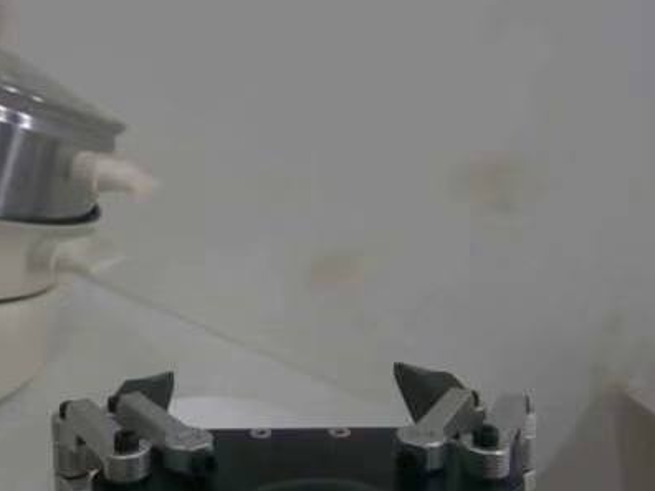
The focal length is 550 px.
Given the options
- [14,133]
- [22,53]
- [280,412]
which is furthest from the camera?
[22,53]

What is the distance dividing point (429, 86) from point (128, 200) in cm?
40.3

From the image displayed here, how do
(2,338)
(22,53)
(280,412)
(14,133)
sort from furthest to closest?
1. (22,53)
2. (280,412)
3. (2,338)
4. (14,133)

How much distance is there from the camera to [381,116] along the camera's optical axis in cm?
68.0

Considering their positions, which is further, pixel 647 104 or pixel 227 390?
pixel 647 104

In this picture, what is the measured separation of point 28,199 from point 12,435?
0.555ft

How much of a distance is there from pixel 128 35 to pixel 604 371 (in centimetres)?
75.1

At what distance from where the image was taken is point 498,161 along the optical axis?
693 millimetres

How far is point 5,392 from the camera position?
14.52 inches

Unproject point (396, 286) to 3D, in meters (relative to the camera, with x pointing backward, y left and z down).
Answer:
(-0.715, -0.085, 0.053)

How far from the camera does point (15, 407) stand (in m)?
0.381

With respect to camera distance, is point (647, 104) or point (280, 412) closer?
point (280, 412)

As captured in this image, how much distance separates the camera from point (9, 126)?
0.937 feet

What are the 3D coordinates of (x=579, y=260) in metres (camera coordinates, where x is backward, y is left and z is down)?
(-0.716, -0.310, 0.019)

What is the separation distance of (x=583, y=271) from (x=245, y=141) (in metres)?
0.453

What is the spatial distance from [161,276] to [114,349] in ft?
0.575

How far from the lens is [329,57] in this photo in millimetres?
668

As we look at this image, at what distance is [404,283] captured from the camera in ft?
2.346

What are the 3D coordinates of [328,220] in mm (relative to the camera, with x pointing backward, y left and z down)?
(-699, 1, -31)

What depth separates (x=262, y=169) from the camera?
2.255ft

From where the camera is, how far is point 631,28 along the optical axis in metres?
0.671

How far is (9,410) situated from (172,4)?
20.56 inches

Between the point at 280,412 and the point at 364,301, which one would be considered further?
the point at 364,301
